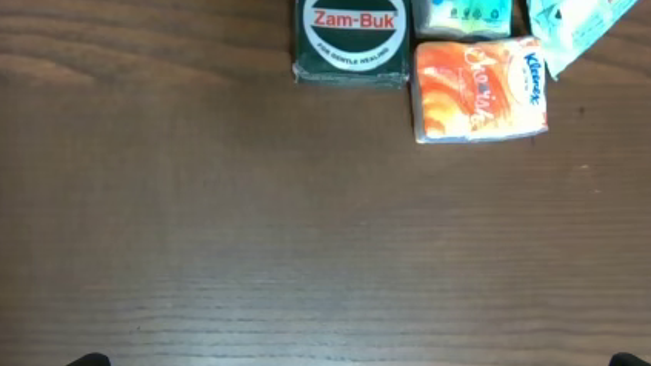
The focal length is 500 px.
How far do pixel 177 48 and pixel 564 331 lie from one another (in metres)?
0.290

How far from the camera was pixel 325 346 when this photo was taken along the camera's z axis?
11.54 inches

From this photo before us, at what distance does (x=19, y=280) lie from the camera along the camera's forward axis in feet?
0.928

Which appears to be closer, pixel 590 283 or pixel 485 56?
pixel 485 56

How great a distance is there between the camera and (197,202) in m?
0.290

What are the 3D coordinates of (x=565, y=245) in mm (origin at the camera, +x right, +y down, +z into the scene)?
(151, 39, 304)

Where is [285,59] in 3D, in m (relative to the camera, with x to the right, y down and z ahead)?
(-0.023, -0.071, 0.295)

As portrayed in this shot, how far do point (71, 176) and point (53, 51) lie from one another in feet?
0.227

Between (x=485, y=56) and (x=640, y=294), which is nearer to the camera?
(x=485, y=56)

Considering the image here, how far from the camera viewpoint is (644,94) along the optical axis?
12.20 inches

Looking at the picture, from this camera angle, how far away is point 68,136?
0.286 metres

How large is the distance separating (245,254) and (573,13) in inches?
8.93

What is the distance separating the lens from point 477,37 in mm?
278

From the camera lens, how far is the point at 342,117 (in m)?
0.296

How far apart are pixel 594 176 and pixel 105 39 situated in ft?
0.993

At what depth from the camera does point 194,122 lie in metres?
0.291

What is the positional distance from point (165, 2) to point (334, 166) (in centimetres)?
13.3

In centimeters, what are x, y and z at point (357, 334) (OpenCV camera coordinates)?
(2.0, 9.1, 29.4)

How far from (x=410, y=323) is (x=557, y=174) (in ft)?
0.430

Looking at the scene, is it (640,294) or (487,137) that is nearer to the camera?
(487,137)

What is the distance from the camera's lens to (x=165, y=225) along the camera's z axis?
0.947 ft
